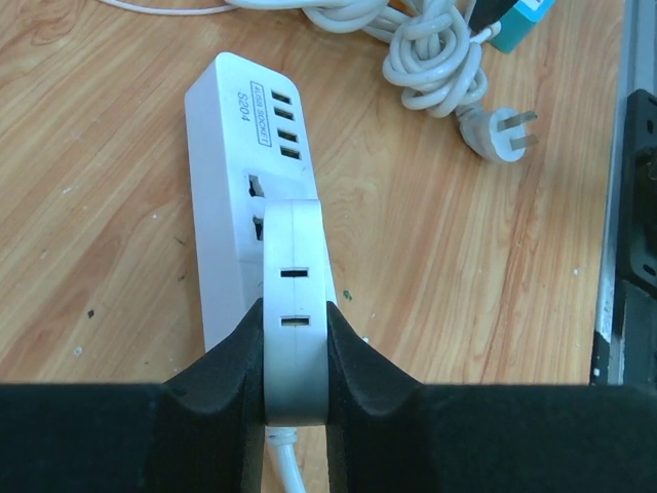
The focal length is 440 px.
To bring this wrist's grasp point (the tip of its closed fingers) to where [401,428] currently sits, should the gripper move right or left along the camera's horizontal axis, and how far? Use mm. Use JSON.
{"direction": "right", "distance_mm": 18}

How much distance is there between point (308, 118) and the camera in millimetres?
265

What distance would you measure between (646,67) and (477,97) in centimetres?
28.5

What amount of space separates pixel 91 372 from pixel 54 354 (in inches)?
0.64

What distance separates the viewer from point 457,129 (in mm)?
309

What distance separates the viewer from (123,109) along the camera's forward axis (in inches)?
8.75

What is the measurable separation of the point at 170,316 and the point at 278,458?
7.5 centimetres

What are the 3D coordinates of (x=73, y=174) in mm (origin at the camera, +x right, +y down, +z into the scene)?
(-120, -34, 200)

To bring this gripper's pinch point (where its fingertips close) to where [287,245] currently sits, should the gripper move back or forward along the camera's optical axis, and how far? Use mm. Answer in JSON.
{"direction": "back", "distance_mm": 27}

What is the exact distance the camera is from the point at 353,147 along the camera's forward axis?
0.269 m

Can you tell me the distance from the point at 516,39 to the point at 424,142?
141 millimetres

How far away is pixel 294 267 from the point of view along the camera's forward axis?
0.392 feet

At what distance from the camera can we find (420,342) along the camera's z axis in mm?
235

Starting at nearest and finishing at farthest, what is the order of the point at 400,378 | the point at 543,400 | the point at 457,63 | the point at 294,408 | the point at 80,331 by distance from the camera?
the point at 543,400
the point at 400,378
the point at 294,408
the point at 80,331
the point at 457,63

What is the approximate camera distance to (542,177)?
323mm

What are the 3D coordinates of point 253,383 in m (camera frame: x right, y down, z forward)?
(-0.017, 0.030, 0.096)

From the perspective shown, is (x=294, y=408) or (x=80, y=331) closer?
(x=294, y=408)

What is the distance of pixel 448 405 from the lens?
0.039 metres

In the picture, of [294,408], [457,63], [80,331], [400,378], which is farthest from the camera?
[457,63]

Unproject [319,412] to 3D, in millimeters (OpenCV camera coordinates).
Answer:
(-2, 42, 111)

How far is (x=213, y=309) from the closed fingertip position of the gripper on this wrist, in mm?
45

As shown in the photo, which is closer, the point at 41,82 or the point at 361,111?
the point at 41,82

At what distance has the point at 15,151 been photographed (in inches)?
7.64

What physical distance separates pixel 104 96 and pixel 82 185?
5.3 cm

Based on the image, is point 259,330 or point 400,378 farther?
point 259,330

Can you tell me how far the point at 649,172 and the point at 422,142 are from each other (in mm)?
173

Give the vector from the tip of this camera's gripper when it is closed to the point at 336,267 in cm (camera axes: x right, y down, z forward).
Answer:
(1.4, -0.9, 8.5)
